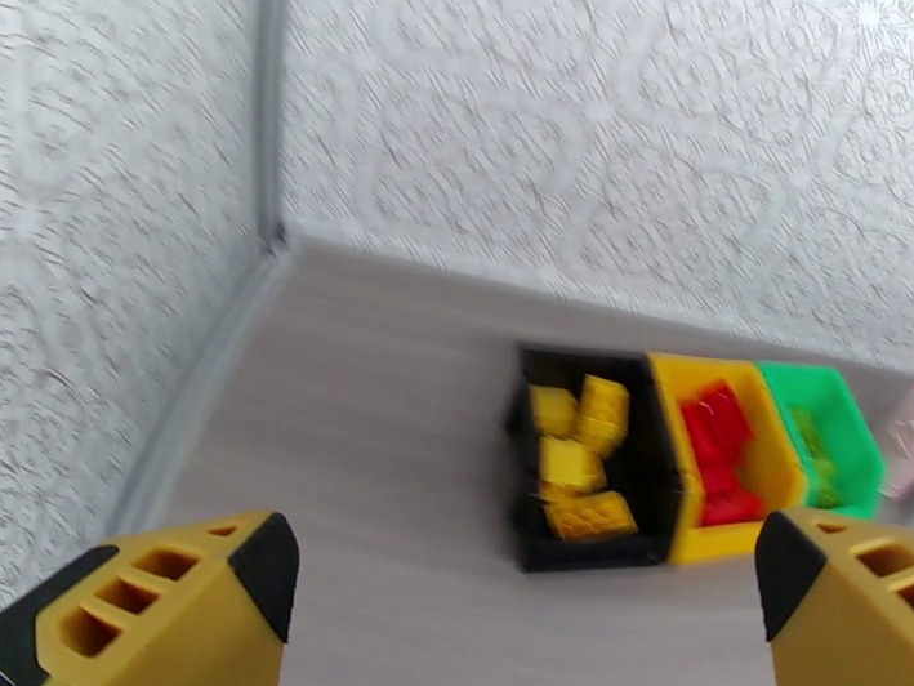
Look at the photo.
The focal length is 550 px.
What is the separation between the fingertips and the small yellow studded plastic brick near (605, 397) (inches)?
14.7 inches
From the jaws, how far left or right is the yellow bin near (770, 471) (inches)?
9.3 inches right
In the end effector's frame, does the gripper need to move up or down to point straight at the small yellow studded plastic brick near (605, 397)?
down
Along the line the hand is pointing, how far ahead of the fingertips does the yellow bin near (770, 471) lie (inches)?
9.8 inches
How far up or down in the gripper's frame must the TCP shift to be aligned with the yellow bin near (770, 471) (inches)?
9.9 inches down
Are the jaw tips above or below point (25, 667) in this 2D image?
above
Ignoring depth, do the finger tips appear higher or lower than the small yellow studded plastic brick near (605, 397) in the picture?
lower
